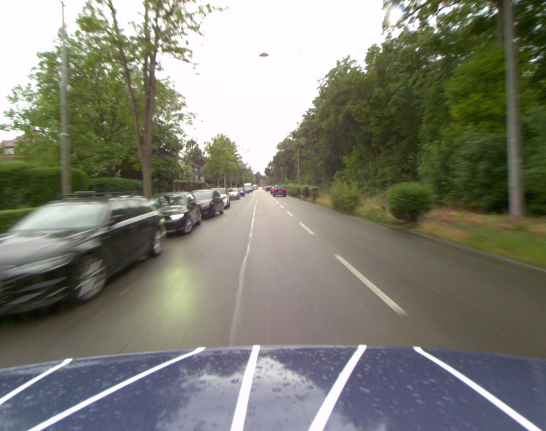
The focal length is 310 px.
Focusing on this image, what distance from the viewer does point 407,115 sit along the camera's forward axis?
29.8 m

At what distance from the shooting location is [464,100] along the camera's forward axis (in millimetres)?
17257

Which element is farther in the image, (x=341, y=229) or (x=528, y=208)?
(x=528, y=208)

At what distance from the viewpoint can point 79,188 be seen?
50.9 ft

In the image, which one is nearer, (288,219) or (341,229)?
(341,229)

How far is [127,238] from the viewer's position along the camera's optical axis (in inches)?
221

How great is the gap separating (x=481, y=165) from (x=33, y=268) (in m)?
17.4

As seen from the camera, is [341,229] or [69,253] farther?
[341,229]

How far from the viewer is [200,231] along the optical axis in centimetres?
1212

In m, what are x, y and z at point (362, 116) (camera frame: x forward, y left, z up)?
(29.07, -8.23, 9.29)

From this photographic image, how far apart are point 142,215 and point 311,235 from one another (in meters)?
5.28

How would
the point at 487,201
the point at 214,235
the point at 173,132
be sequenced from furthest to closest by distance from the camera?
the point at 173,132 > the point at 487,201 > the point at 214,235

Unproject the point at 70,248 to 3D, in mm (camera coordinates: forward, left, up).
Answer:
(4310, 2861, -464)

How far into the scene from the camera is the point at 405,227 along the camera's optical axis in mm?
11591

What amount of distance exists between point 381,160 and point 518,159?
17894 millimetres

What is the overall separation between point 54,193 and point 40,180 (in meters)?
0.87

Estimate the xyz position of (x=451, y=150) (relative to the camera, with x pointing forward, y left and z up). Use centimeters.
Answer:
(1846, -1027, 380)

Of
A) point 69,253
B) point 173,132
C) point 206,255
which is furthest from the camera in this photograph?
point 173,132

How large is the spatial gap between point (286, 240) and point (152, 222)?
4.01m

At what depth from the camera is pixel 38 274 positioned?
366 centimetres

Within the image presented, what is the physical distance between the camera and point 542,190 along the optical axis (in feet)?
39.4

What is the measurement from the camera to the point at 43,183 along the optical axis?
1391 centimetres

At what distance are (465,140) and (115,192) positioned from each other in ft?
65.7
